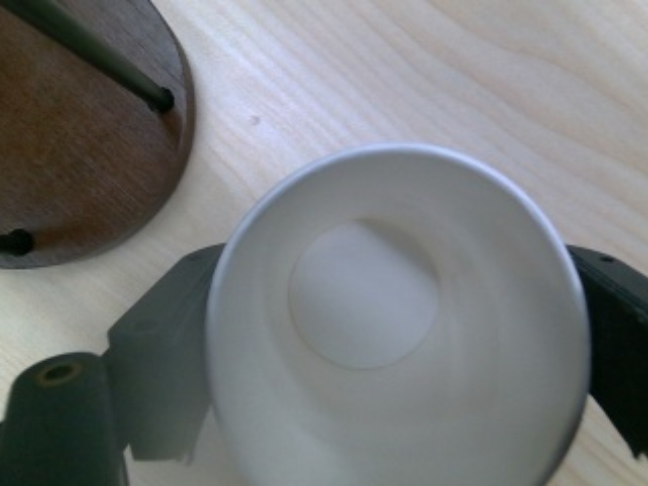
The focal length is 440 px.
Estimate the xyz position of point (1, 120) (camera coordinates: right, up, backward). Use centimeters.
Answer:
(-10.2, 3.9, -14.6)

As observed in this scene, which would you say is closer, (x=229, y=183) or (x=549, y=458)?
(x=549, y=458)

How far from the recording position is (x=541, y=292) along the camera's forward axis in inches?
3.13

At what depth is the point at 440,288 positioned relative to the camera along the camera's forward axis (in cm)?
15.6

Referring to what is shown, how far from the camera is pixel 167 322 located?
0.067 m

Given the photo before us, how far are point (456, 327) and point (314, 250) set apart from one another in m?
0.056

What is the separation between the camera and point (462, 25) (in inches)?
6.14

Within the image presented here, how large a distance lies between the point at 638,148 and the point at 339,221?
0.381 feet

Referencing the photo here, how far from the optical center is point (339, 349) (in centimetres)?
15.8

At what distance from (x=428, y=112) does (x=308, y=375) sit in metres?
0.100

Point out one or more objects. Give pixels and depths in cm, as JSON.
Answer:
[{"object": "white paper cup", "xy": [381, 304], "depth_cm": 15.8}]

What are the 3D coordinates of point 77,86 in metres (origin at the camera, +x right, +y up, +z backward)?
(-0.079, 0.050, -0.146)

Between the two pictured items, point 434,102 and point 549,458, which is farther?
point 434,102

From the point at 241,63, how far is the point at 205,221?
2.25 inches

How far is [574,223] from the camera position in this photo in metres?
0.157

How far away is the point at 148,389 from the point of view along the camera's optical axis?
0.217 feet

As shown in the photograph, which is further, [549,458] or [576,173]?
[576,173]

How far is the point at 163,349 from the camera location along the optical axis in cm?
6.5
